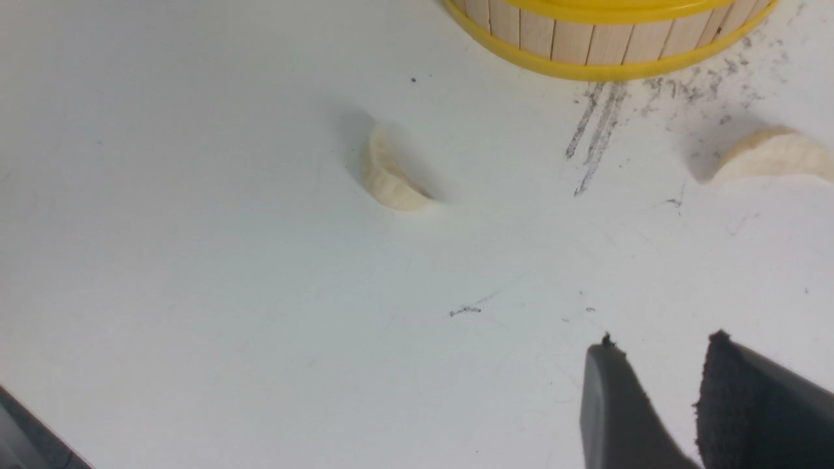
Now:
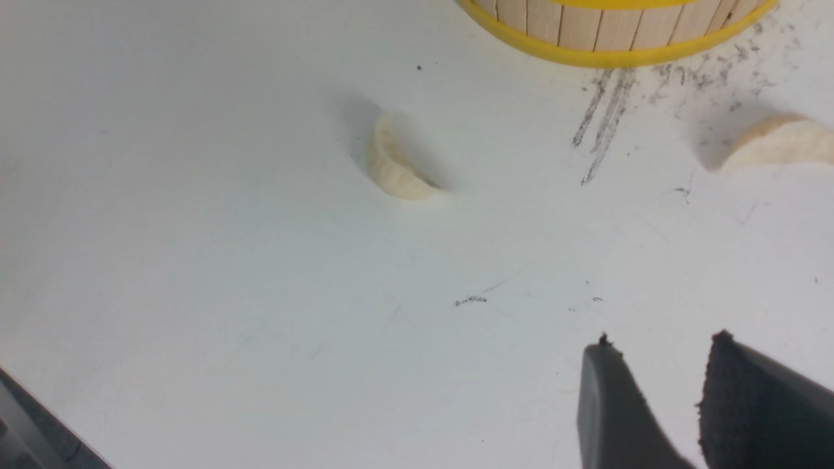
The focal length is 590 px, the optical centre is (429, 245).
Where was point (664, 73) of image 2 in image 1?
[656, 86]
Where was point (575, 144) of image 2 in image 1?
[567, 156]
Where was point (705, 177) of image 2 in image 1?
[697, 189]
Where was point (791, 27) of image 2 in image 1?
[779, 42]
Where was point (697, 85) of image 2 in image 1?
[688, 97]
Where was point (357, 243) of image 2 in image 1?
[351, 254]
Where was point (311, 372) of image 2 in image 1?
[305, 383]
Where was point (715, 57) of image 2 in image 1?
[705, 71]
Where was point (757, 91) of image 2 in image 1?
[746, 104]
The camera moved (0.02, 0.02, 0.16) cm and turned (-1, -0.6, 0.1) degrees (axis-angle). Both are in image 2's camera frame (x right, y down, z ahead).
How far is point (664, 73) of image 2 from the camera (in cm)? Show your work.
In image 1: (656, 86)
Lens distortion: small
Corrected for the turn = (656, 86) rotated by (1, 0.6, -0.1) degrees = (664, 74)
Disparity in y = 74 - 73 = 1 px, too small to triangulate
Depth by eye: about 32.0 cm
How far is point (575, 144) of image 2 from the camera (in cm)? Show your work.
In image 1: (567, 156)
Lens distortion: small
Corrected for the turn = (567, 156) rotated by (1, 0.6, -0.1) degrees = (574, 145)
Disparity in x = 574 - 575 = -1 px, too small to triangulate
Depth by eye: about 31.8 cm
